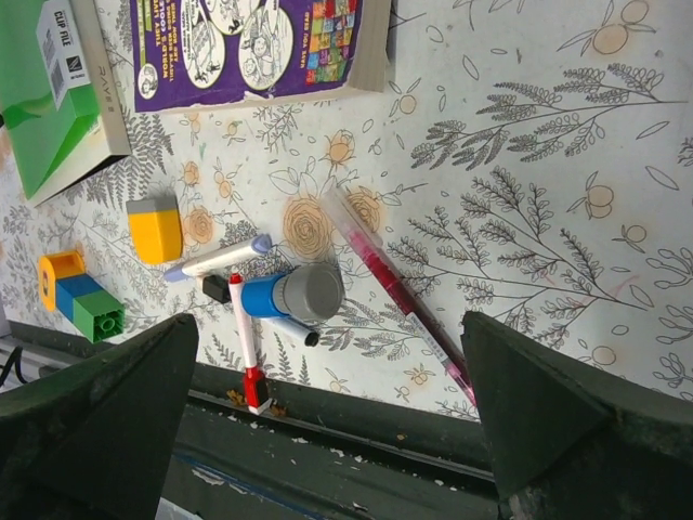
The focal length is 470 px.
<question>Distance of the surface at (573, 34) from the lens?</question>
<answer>19.0 centimeters.</answer>
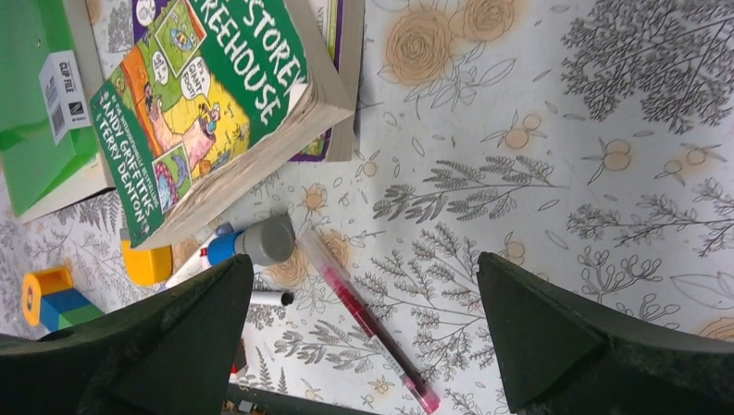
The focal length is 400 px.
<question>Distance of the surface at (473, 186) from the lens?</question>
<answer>22.6 centimeters.</answer>
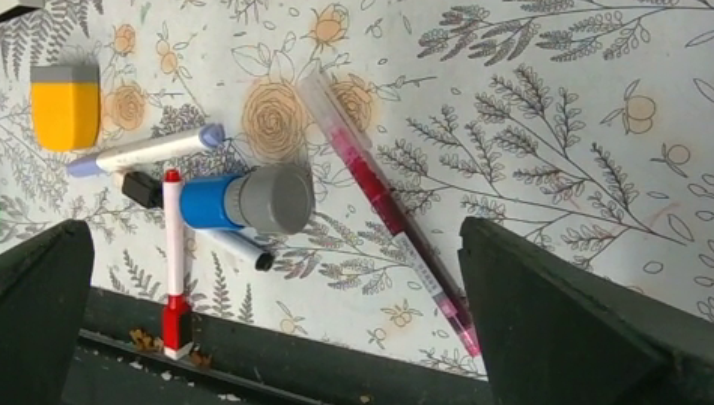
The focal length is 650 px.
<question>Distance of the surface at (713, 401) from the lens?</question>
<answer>6.9 centimeters.</answer>
